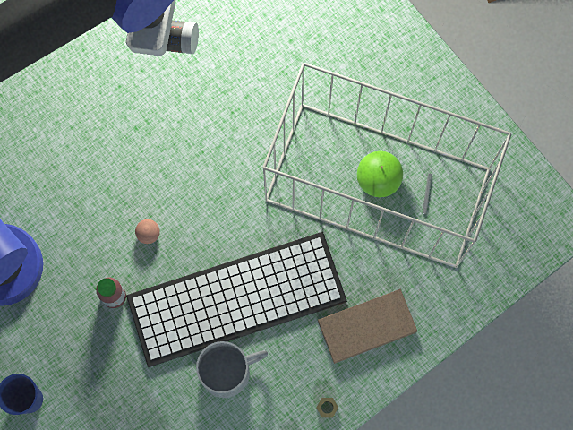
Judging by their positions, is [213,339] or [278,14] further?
[278,14]

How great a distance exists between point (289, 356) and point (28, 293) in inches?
18.19

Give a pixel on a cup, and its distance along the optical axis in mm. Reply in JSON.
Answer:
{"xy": [20, 395], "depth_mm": 1958}

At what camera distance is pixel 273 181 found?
2.047 metres

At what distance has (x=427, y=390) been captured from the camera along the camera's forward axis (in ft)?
8.950

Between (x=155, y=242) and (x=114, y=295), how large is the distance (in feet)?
0.463

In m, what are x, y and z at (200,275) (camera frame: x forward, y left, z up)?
(1.998, 0.149, -0.104)

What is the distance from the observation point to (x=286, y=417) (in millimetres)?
1953

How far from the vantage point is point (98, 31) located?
2123mm

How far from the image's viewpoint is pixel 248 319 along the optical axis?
1.977 metres

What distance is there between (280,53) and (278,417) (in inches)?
25.85

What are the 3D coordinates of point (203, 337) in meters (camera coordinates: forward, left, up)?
(1.969, 0.141, -0.208)

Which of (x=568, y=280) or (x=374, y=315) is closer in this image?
(x=374, y=315)

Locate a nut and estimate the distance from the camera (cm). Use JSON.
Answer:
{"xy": [329, 400], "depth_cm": 194.3}

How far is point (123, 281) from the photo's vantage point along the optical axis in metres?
2.010

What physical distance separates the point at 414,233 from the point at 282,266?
0.240 m

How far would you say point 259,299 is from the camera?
1985 mm

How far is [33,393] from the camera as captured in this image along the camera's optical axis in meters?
1.959
